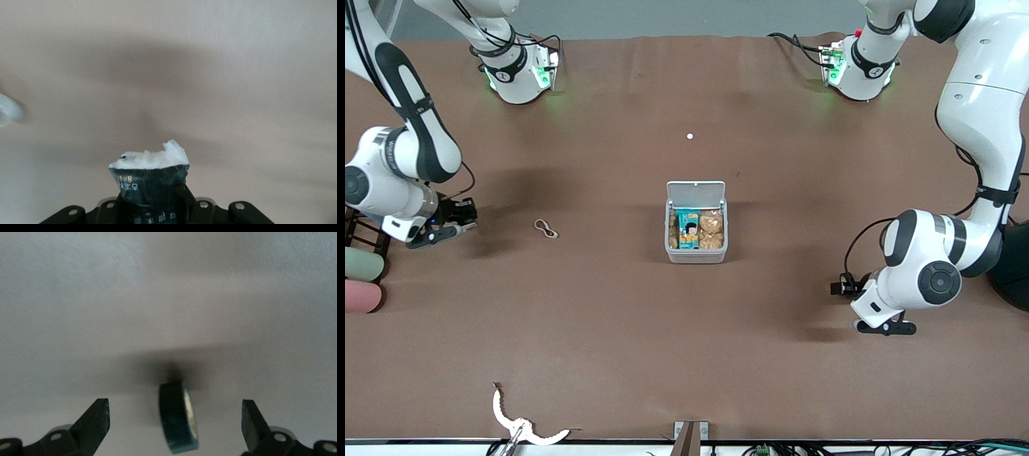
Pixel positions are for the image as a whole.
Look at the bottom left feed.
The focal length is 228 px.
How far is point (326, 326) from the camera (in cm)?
17.4
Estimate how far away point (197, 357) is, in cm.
18.0
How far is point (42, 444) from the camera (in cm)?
10.0
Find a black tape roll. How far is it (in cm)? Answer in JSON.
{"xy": [178, 417], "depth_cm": 15.6}
